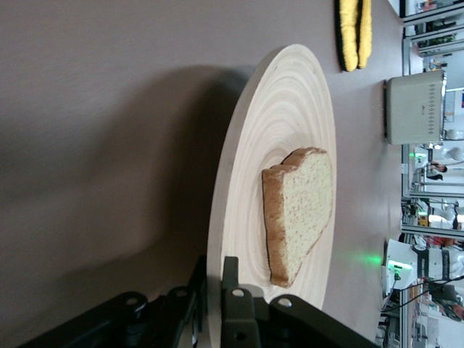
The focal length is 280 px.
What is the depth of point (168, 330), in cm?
8.8
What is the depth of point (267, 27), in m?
0.304
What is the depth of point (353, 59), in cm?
54.2
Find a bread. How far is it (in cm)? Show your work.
Pixel: (301, 210)
Edges: (295, 150), (302, 265)
Apparent size = sqrt((302 - 295)^2 + (265 - 150)^2) = 115 px
Actual size: about 11.5 cm
Depth = focal length * actual size / apparent size = 280 * 11.5 / 115 = 28.0 cm
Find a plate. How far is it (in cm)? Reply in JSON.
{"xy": [279, 116], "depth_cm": 23.9}
